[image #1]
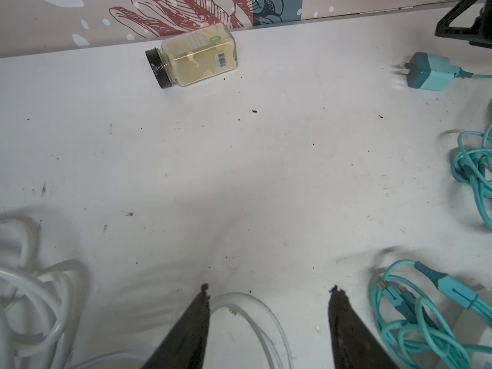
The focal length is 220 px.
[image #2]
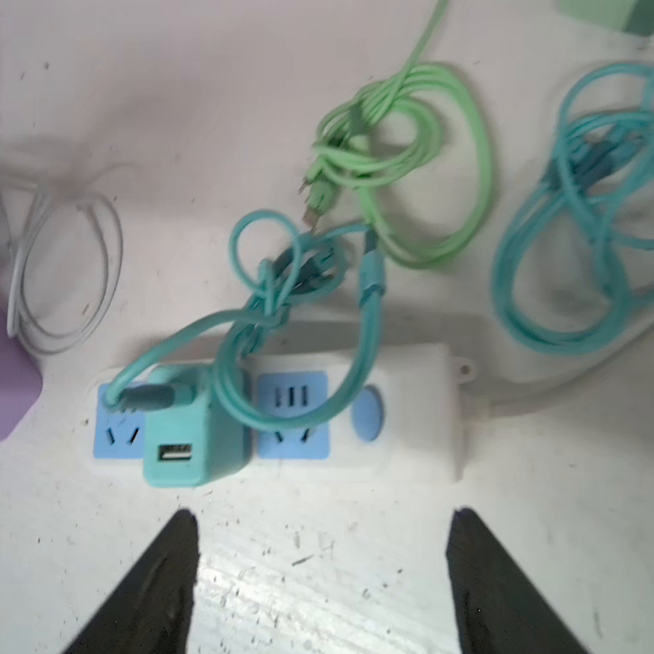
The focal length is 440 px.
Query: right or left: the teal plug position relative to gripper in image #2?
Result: left
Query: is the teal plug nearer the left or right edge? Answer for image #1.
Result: right
